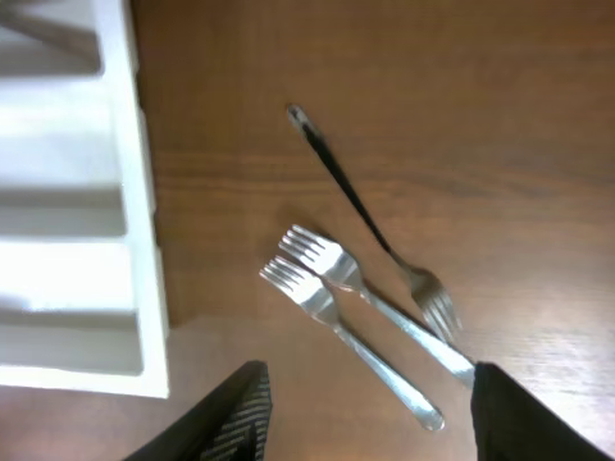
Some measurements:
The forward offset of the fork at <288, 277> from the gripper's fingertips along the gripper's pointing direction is 21 cm.
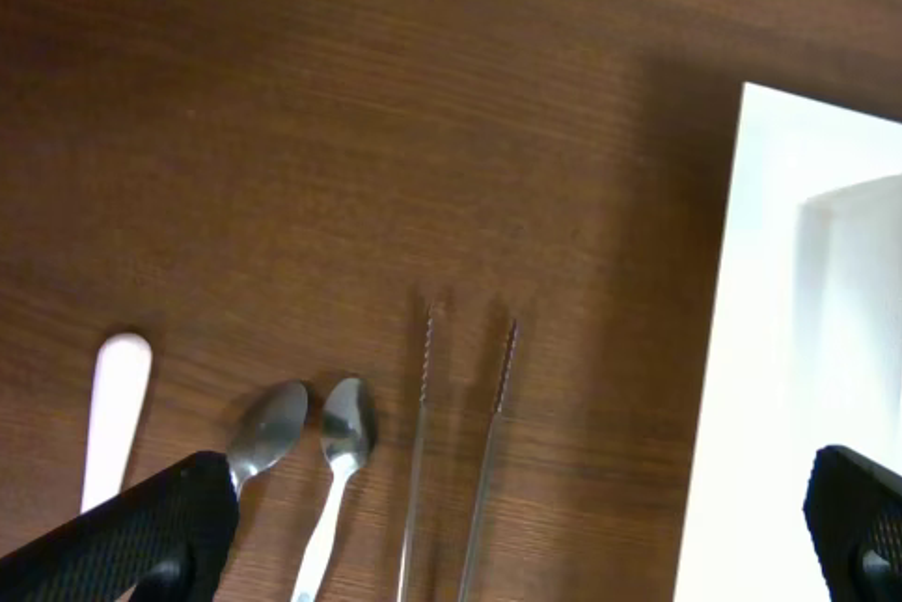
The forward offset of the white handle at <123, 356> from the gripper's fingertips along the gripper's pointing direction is 15 cm.
